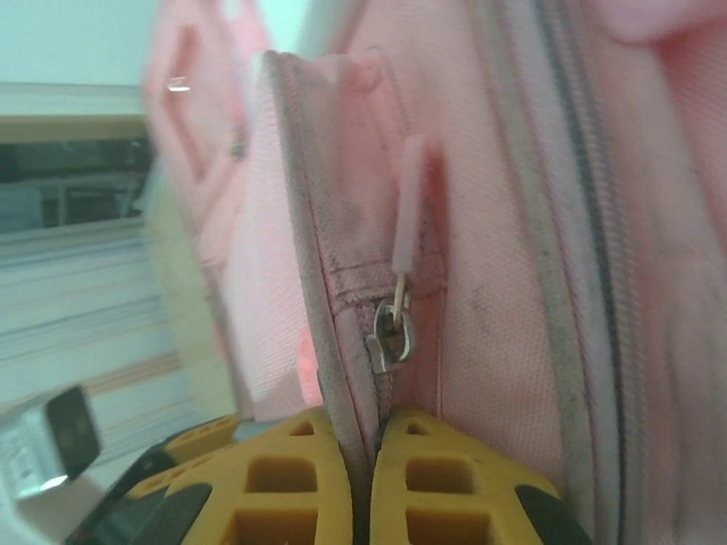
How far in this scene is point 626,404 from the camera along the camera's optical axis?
3.19 inches

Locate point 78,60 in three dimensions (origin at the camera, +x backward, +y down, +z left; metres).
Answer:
(-0.477, -0.225, 0.303)

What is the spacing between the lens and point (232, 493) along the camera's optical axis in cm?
6.1

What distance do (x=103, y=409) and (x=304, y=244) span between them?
2.542 ft

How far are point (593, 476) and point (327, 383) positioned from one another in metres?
0.051

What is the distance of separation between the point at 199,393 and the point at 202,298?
21.2 cm

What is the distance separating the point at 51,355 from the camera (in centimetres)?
68.9

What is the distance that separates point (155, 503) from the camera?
7.92 inches

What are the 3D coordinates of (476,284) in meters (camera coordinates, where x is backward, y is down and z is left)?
(-0.096, 0.003, -0.025)

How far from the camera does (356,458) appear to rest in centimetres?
7.1

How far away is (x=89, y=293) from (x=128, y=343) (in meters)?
0.105

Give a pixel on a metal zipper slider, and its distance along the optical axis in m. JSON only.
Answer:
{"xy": [389, 336], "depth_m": 0.089}

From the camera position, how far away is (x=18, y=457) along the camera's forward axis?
21.7 centimetres

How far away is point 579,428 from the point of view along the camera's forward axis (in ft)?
0.262

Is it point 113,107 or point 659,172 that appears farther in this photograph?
point 113,107

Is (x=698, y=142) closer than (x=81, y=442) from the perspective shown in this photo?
Yes

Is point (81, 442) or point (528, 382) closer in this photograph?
point (528, 382)

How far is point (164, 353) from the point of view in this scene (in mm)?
776

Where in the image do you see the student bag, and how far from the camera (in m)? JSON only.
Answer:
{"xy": [500, 227], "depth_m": 0.093}
